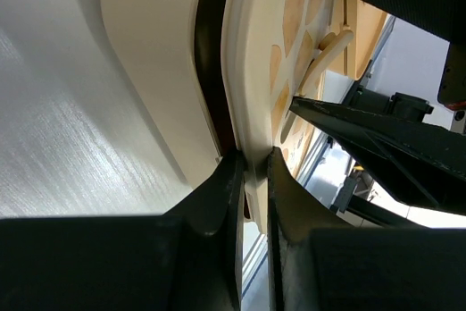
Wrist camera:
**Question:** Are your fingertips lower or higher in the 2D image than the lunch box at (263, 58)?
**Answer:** The fingertips are lower in the 2D image.

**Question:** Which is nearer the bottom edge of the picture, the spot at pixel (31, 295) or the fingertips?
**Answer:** The spot at pixel (31, 295) is closer to the bottom edge than the fingertips.

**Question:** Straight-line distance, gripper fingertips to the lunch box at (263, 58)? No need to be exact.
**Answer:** Around 6 cm, I'd say.

